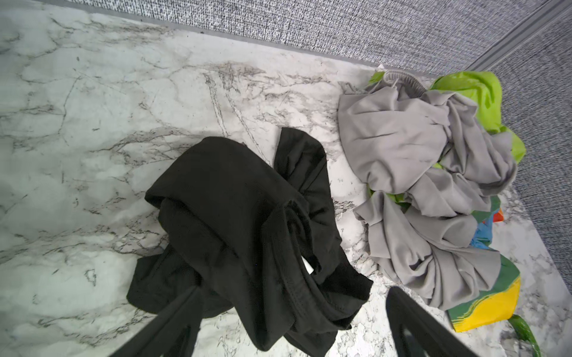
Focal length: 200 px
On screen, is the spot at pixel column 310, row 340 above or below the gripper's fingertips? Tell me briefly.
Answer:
The spot at pixel column 310, row 340 appears below the gripper's fingertips in the photo.
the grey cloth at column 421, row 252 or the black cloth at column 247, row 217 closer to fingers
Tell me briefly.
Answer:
The answer is the black cloth.
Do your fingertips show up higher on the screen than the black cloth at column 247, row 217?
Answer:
No.
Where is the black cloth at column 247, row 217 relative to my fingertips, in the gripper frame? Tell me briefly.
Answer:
Shift 1.7 inches left, 1.0 inches down and 3.8 inches forward.
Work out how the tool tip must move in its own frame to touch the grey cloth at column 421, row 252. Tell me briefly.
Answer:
It's 8.1 inches right, 5.7 inches down and 6.7 inches forward.
